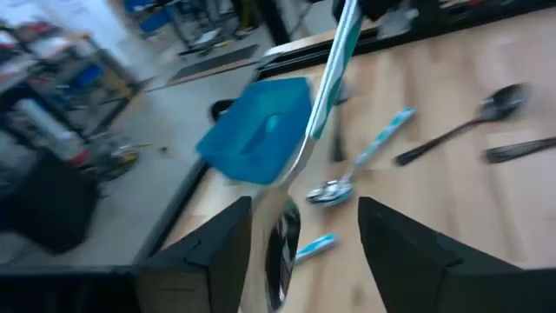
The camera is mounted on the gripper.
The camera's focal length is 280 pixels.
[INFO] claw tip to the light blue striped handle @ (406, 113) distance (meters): 0.328
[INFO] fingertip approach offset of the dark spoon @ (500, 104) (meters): 0.231
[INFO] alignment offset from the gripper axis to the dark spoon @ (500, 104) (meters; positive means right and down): 0.246, -0.004
